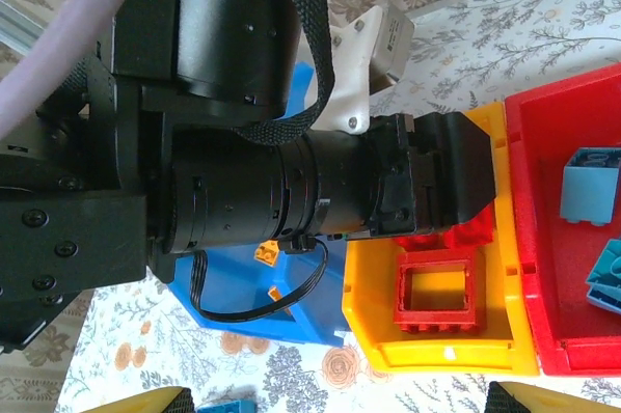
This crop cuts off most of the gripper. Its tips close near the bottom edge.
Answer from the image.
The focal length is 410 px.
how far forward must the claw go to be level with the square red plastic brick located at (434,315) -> 18.1 cm
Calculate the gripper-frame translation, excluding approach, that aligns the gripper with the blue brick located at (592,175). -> Right: 17.1 cm, up: 0.3 cm
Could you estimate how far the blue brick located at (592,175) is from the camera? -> 26.6 cm
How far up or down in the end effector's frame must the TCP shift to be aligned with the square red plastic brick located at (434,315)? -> Down: 10.0 cm
